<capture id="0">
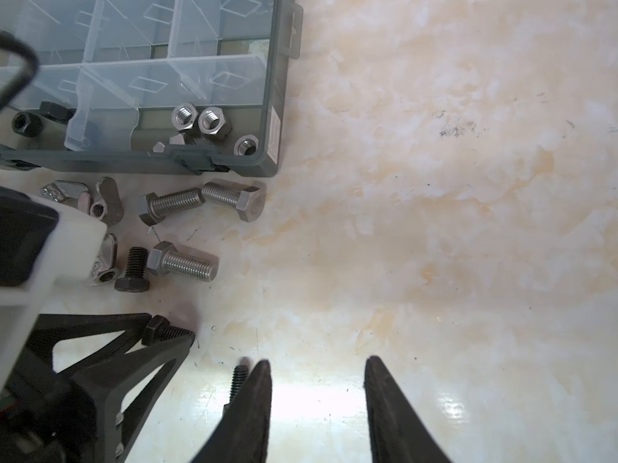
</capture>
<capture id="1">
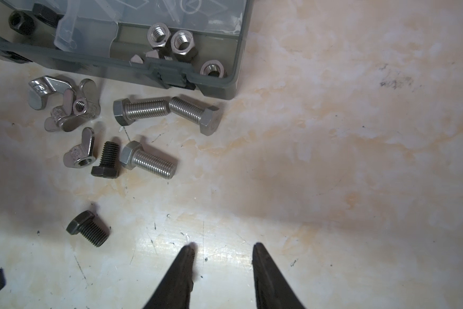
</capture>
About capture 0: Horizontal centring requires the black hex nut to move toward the right.
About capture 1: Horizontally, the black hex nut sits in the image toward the left.
